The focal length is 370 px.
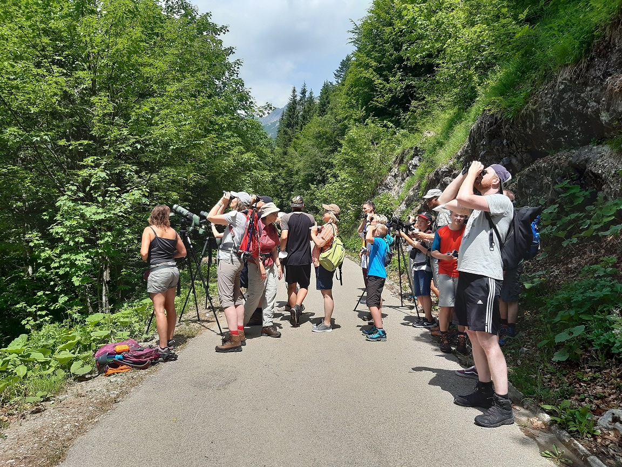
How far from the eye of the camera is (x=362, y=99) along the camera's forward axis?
89.8 ft

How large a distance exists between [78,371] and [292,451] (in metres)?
3.15

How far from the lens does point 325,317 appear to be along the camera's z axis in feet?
21.0

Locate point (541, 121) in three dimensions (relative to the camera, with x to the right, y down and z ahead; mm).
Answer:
(4177, -2022, 6652)

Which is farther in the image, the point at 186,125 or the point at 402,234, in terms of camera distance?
the point at 186,125

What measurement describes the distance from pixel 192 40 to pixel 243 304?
18759mm

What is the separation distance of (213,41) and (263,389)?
73.4 ft

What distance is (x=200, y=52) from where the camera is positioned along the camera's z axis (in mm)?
19500

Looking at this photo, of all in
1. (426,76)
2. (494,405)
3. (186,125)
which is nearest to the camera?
(494,405)

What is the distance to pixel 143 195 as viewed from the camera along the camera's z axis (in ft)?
36.6

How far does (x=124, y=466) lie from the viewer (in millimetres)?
2787

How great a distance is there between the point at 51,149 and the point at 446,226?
35.7ft

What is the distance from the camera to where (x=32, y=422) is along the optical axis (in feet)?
11.4

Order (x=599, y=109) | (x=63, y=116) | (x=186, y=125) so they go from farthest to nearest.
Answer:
1. (x=186, y=125)
2. (x=63, y=116)
3. (x=599, y=109)

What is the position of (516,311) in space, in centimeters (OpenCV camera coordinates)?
(292, 111, 521)

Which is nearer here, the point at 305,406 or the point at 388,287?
the point at 305,406

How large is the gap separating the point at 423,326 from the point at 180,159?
10.2m

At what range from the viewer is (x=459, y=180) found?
3734mm

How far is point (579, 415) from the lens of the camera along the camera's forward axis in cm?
314

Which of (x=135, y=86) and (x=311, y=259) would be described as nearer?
(x=311, y=259)

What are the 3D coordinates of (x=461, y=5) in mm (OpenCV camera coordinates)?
(4411, -6676, 10758)

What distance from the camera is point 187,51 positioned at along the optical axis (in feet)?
59.1

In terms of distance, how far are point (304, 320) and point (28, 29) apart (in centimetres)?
1085
